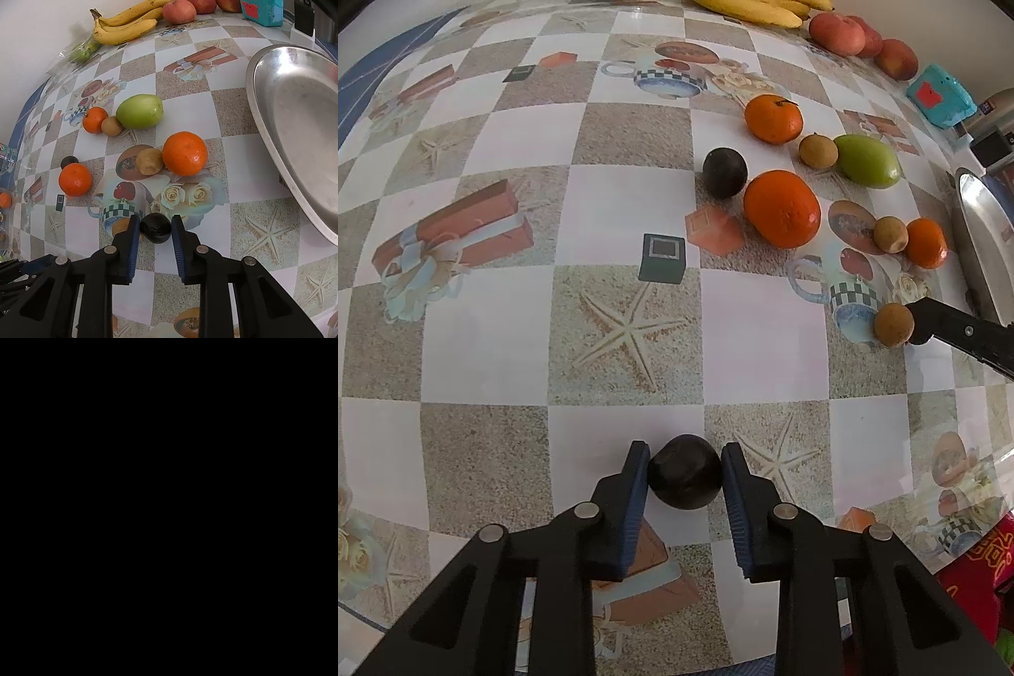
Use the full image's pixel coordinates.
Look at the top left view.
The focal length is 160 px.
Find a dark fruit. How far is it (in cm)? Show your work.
Pixel: (155, 228)
Opposite edges: (145, 216), (168, 239)
Size in pixels = √((168 − 145)² + (239 − 216)²) = 33 px
Real size ≈ 2.6 cm
Distance = focal length × real size ÷ size in pixels = 160 × 2.6 ÷ 33 = 12.6 cm
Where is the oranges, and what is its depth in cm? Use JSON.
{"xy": [184, 153], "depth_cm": 11.6}
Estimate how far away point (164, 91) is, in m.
0.177
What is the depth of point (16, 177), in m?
0.322
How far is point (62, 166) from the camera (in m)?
0.186
